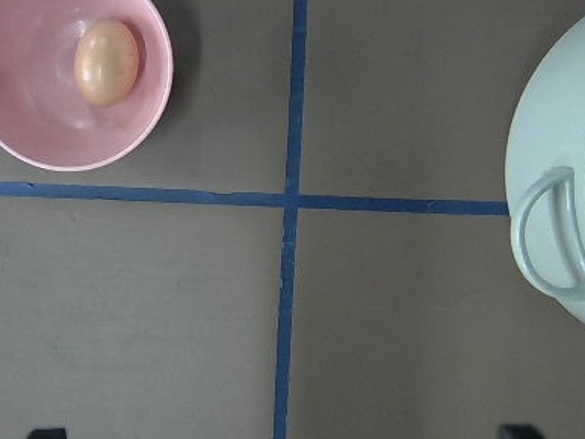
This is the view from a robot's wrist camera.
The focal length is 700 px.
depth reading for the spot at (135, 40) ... 473 mm.
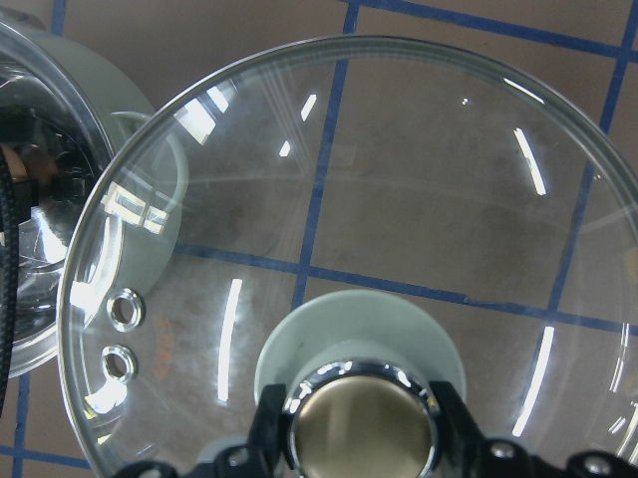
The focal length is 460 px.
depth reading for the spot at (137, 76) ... 393 mm.
